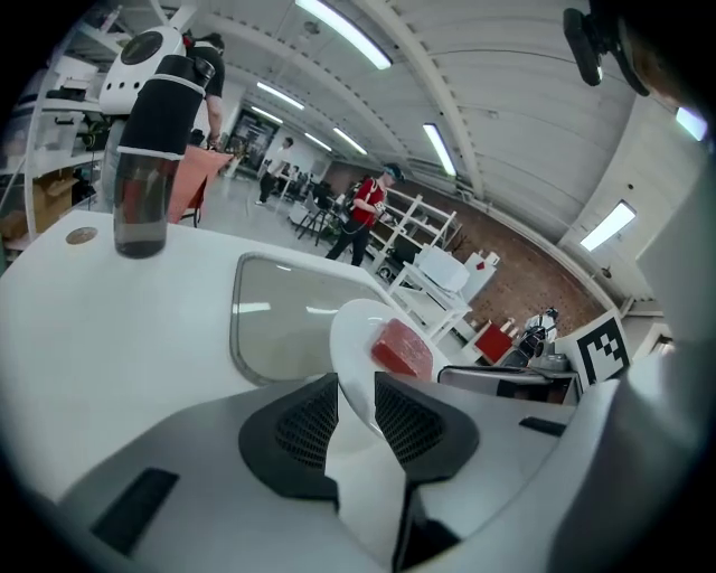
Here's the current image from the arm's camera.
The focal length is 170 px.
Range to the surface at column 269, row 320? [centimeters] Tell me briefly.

From the viewpoint of this photo, the surface at column 269, row 320 is 20.3 cm away.

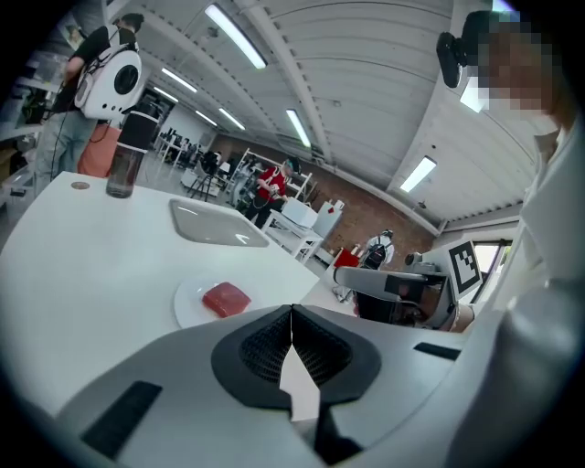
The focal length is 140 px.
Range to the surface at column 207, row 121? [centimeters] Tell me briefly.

From the viewpoint of this photo, the surface at column 207, row 121 is 399.7 cm away.

